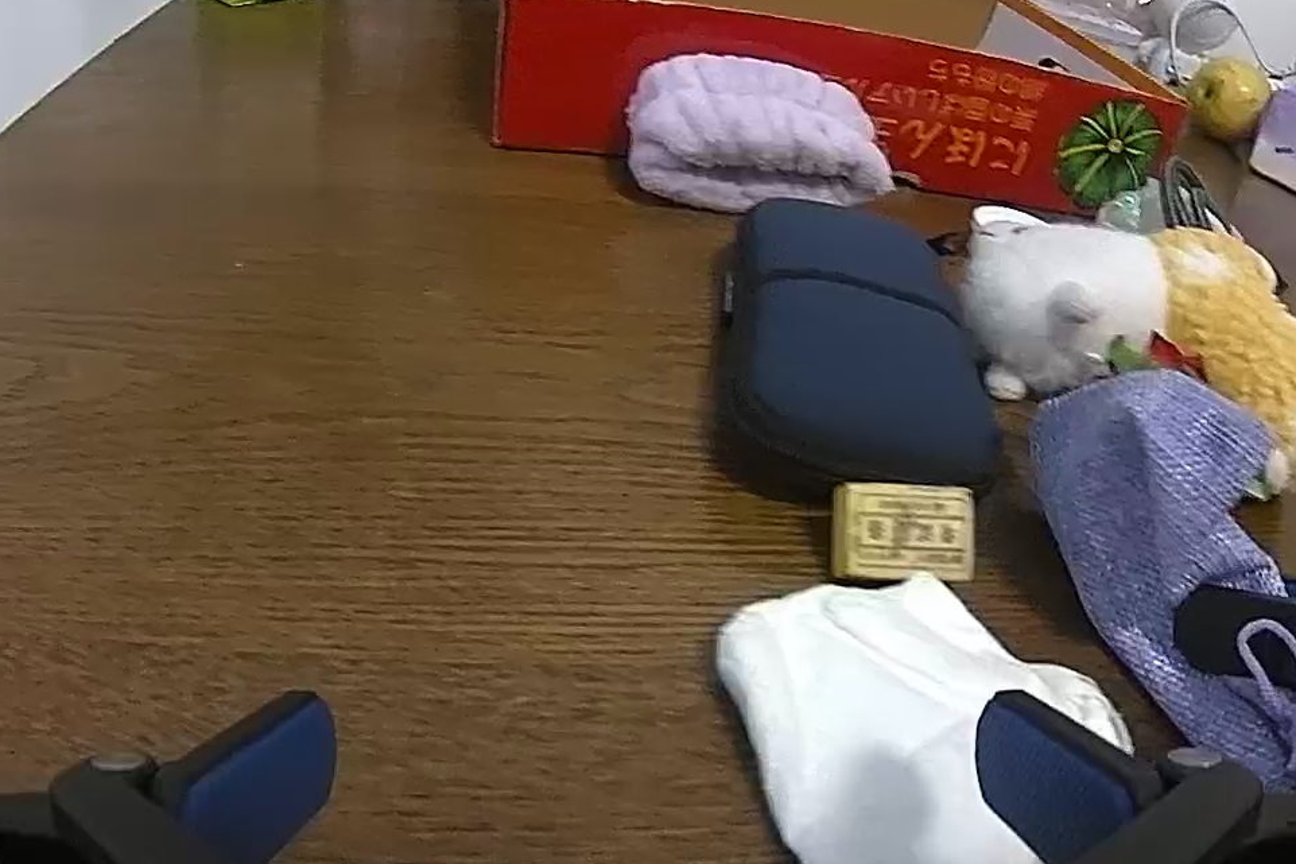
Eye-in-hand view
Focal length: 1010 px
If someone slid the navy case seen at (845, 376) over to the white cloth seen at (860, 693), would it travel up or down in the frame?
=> down
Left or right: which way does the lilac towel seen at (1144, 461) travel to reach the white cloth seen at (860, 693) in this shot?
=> left
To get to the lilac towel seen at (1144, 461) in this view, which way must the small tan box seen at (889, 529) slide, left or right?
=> right
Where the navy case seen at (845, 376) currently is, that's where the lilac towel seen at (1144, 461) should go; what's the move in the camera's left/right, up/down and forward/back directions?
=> left by 58 mm, up by 21 mm, forward by 49 mm
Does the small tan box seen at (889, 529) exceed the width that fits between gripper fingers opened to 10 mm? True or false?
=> true
